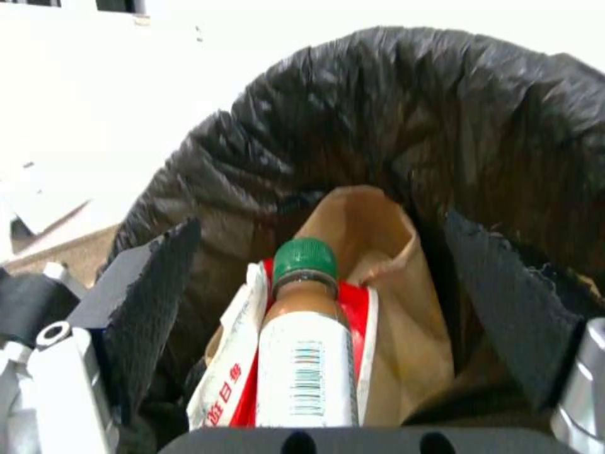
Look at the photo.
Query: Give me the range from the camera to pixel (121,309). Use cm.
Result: 7.5
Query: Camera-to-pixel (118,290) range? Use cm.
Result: 8.1
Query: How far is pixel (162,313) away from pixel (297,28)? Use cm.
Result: 67.7
